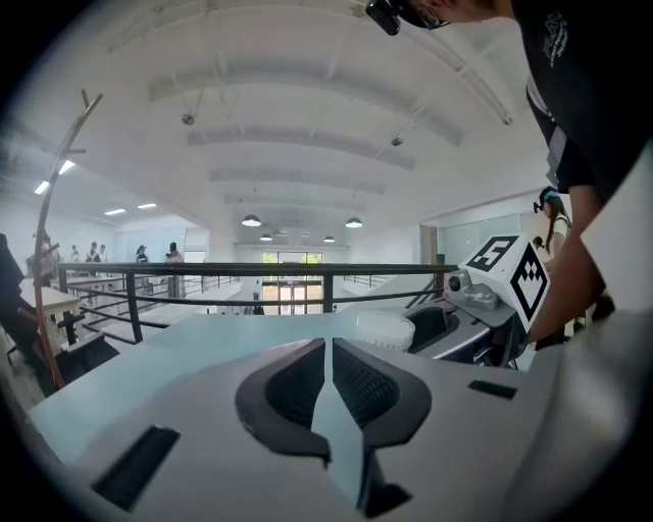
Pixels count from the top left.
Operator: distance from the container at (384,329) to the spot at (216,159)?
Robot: 16.7 ft
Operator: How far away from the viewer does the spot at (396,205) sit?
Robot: 15.6 ft
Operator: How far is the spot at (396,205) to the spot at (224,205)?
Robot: 20.4 ft
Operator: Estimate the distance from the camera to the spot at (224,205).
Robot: 16.6 ft
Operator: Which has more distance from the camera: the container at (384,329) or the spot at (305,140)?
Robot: the spot at (305,140)
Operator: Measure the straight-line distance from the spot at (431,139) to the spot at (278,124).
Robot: 11.1 ft
